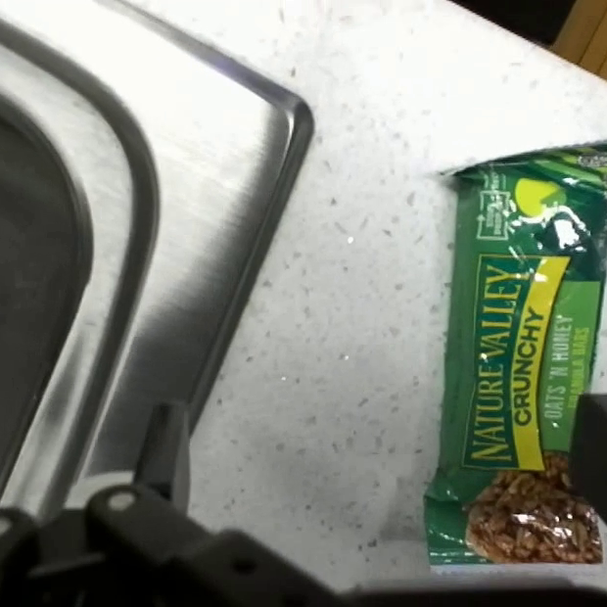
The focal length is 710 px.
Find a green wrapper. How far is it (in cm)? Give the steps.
Location: (536, 207)
Opposite edges: (513, 561), (551, 150)
Apparent span = √((551 − 513)² + (561 − 150)²) = 413 px
Real span ≈ 12.6 cm
Distance = focal length × real span / apparent span = 710 × 12.6 / 413 = 21.7 cm
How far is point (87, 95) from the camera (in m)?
0.216
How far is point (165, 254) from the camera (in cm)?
22.4
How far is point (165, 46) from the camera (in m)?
0.210
